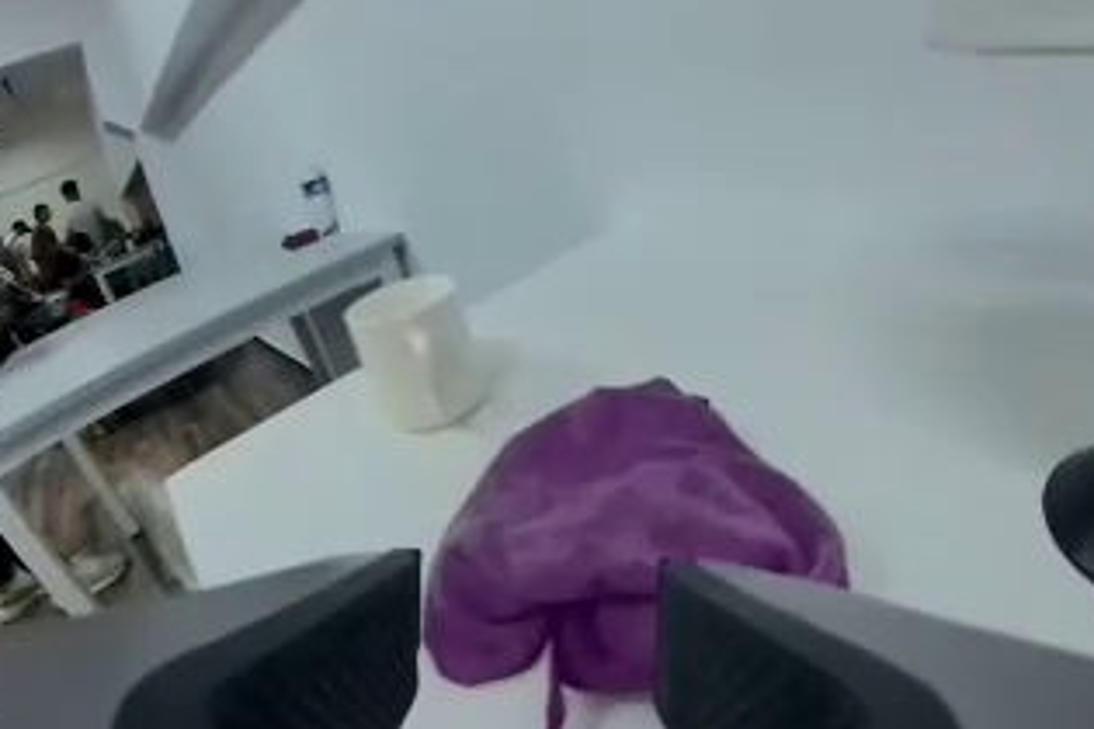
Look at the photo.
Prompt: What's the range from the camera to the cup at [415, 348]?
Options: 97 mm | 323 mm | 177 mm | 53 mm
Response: 323 mm

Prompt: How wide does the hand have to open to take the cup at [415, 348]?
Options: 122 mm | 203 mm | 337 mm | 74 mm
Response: 74 mm

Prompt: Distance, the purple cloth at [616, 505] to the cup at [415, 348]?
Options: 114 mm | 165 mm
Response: 165 mm

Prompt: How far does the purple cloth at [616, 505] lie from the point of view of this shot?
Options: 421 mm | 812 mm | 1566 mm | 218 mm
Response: 218 mm

